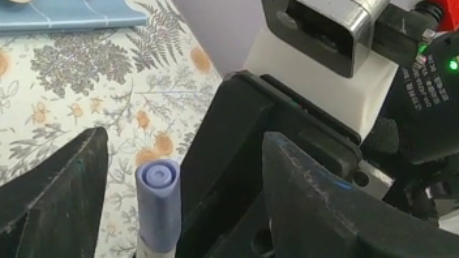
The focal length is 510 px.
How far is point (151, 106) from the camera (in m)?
0.620
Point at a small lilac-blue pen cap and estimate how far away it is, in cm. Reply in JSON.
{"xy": [159, 176], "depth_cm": 13.6}
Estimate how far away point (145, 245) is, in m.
0.153
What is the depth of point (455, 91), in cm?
23.2
